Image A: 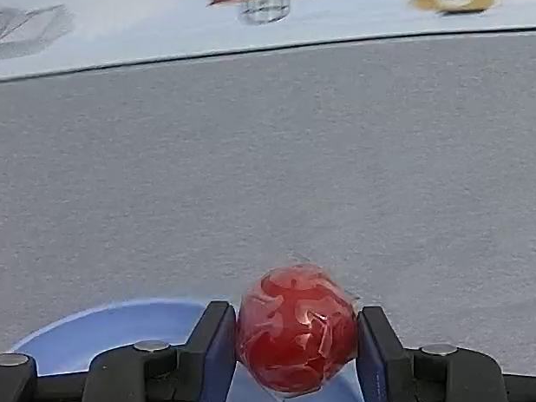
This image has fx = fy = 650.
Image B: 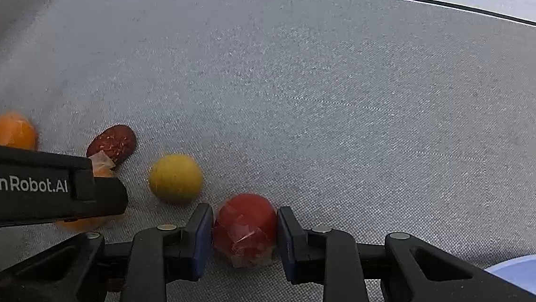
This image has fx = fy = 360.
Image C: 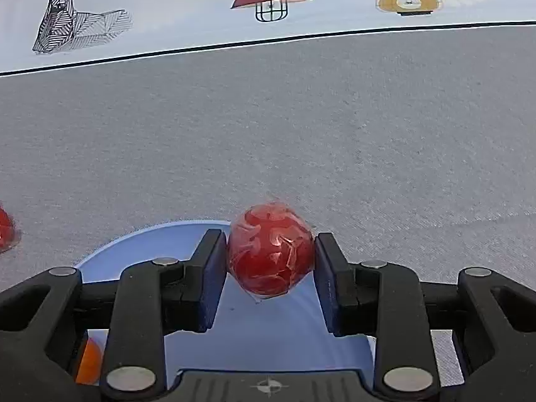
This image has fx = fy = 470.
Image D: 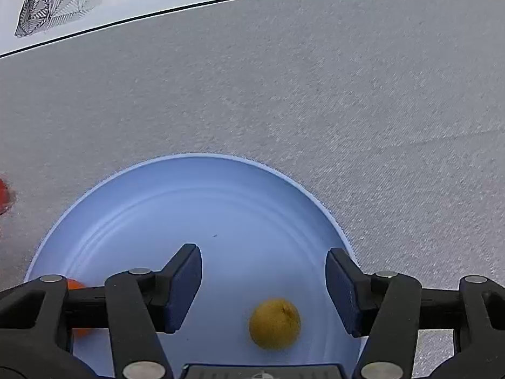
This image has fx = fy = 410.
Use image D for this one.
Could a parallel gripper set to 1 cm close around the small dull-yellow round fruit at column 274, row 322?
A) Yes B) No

B

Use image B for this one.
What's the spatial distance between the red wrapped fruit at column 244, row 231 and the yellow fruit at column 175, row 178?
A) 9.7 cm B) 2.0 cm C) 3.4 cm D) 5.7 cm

D

